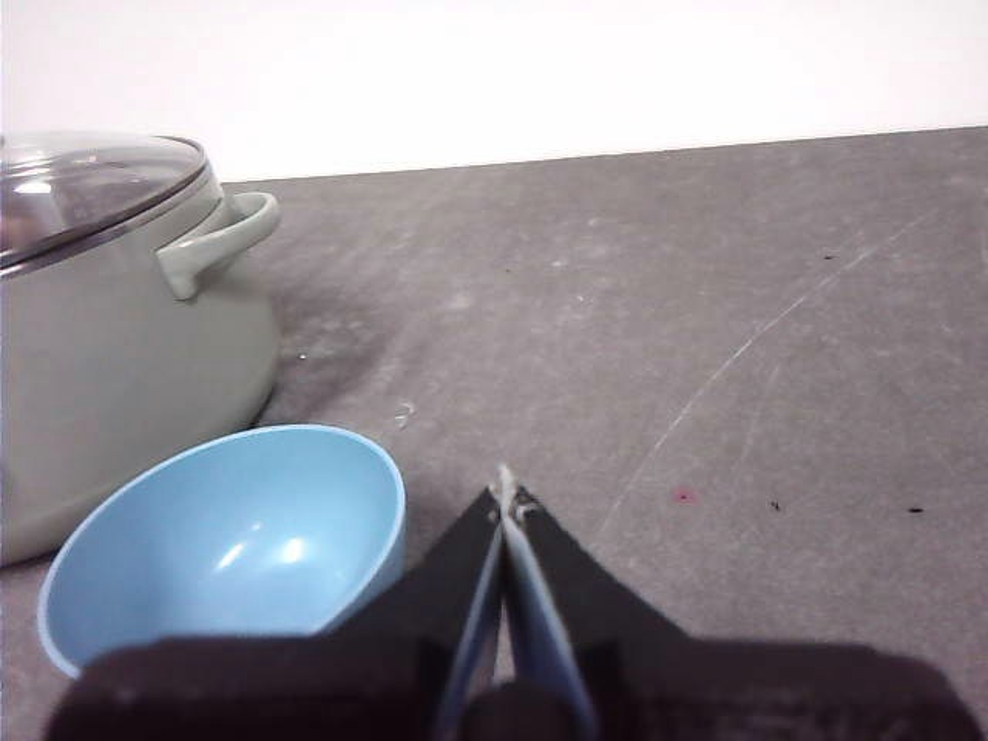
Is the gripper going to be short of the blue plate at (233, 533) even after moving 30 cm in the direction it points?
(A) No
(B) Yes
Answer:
A
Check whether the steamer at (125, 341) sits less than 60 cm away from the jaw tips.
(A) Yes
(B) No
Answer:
A
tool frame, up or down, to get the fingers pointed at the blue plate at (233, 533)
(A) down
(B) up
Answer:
A
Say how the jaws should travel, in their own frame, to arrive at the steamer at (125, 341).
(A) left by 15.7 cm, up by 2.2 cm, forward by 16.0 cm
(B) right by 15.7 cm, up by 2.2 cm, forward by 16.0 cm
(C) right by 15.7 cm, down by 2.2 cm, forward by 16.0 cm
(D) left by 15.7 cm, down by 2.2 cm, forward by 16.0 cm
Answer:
D
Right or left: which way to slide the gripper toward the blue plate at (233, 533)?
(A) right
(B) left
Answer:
B
